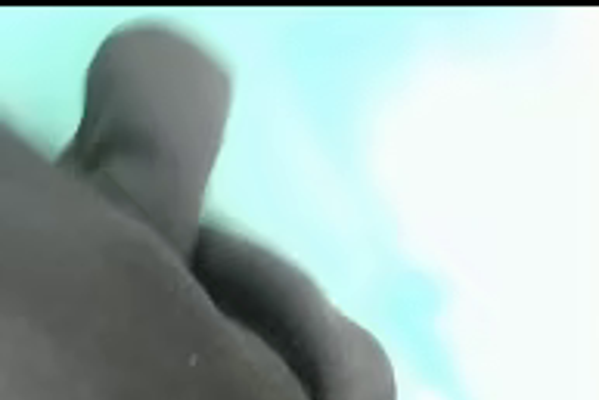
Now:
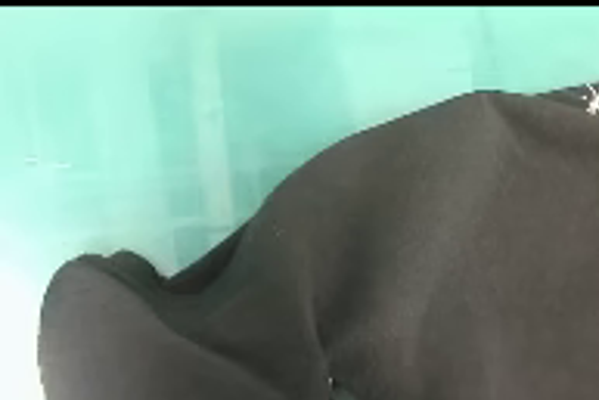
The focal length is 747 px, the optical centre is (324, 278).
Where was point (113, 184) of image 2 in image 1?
out of view
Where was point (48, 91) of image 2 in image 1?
out of view
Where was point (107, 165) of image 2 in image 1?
out of view
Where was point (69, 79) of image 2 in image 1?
out of view
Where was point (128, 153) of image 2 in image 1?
out of view
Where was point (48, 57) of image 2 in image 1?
out of view
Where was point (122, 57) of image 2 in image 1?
out of view
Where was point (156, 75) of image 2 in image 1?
out of view
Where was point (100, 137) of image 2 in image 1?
out of view
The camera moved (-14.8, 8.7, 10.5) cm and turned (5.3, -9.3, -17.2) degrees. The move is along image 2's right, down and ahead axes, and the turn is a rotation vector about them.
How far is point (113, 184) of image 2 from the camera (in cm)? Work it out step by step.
Same point in image 1: out of view, so can't triangulate
Depth by eye: about 29.0 cm
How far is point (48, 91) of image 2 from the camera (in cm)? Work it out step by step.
Same point in image 1: out of view, so can't triangulate
Depth by eye: about 28.5 cm
